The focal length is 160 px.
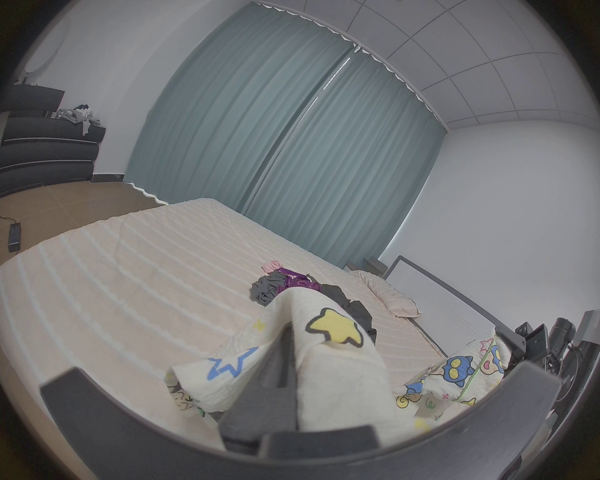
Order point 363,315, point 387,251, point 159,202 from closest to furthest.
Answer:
1. point 363,315
2. point 159,202
3. point 387,251

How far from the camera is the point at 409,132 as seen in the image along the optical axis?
1.542 meters

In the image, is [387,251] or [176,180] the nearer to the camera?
[176,180]

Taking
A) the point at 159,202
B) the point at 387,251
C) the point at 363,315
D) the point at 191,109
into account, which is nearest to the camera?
the point at 363,315

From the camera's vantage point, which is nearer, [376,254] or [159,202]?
[159,202]

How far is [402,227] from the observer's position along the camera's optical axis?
1.873 meters

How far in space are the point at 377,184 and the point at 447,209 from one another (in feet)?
2.760

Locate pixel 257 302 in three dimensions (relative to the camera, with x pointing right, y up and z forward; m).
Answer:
(-0.130, -0.196, 0.478)

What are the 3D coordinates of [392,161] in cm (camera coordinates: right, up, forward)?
(110.4, 93.4, 163.8)

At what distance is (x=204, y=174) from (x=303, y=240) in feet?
4.205

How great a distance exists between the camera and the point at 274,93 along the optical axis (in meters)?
1.283

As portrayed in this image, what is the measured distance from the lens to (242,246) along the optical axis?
77.6cm

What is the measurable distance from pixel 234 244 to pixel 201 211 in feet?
1.175

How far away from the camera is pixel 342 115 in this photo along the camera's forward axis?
1430mm

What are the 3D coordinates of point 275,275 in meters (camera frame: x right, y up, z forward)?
(-0.096, -0.143, 0.637)

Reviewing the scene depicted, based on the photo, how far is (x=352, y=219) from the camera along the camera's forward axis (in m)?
1.802

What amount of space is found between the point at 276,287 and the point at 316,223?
4.152ft

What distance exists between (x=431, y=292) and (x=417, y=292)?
0.152m

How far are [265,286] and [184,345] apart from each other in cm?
29.7

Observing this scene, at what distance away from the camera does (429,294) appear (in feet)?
3.810

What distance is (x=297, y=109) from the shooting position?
4.462ft

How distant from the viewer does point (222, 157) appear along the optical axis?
143.3 cm

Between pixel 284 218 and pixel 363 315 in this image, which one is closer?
pixel 363 315
